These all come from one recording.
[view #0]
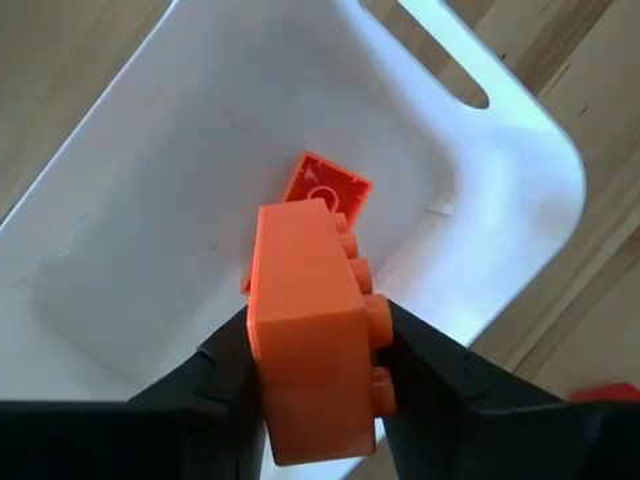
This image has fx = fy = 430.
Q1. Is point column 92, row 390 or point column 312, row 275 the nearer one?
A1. point column 312, row 275

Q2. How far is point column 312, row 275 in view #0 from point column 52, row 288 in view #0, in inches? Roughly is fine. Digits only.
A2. 6

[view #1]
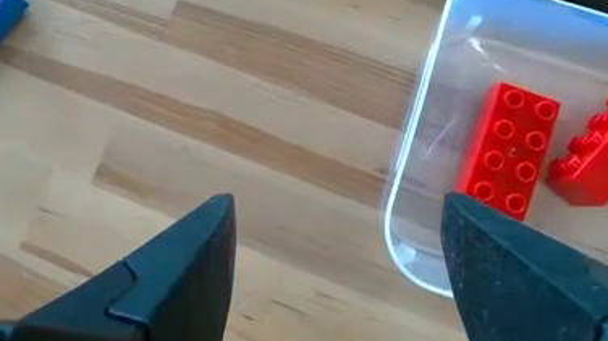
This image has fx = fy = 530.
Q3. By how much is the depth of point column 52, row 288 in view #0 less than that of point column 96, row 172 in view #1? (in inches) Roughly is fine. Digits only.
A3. 4

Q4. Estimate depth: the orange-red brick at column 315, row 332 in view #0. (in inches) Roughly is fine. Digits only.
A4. 3

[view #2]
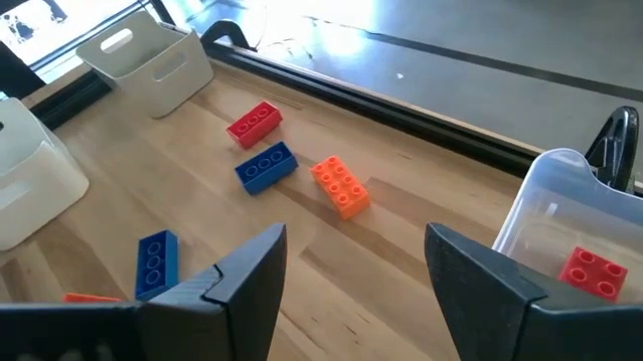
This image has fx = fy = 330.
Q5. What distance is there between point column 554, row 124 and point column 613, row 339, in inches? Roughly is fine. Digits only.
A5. 66

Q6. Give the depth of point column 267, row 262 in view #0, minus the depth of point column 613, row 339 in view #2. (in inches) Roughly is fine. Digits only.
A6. 2

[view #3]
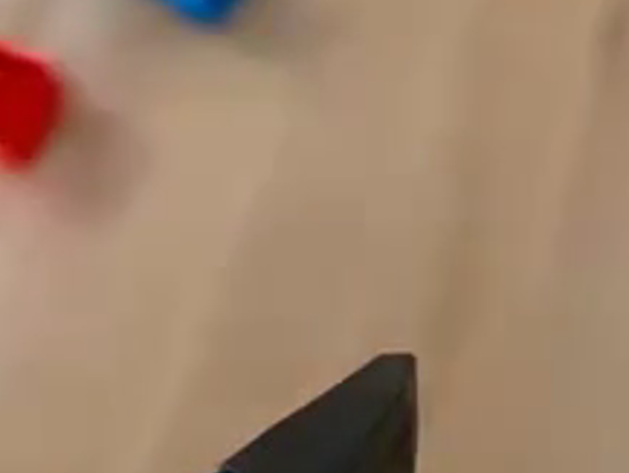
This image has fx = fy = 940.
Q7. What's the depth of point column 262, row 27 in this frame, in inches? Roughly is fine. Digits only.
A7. 12

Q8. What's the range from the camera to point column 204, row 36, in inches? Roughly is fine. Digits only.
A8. 12

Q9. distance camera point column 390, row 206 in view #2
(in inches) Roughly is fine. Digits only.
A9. 13

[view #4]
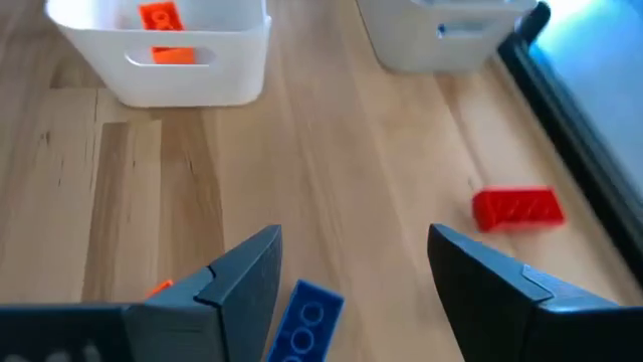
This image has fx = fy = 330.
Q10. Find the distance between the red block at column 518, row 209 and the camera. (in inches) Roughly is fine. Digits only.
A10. 10

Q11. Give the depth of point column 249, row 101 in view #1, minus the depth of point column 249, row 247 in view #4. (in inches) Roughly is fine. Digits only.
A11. 8

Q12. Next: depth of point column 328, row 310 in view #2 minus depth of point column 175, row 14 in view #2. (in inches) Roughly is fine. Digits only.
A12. -113

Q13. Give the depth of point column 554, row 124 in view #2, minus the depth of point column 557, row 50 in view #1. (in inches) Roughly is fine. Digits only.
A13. 43

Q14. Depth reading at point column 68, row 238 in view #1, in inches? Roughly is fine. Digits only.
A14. 11

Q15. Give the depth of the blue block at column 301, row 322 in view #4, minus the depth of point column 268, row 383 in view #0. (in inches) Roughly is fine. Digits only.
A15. 5

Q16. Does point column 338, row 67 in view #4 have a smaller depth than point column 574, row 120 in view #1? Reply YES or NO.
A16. NO.

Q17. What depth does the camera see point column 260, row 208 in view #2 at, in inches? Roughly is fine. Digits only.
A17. 14

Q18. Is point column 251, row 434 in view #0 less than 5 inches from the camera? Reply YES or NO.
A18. YES.

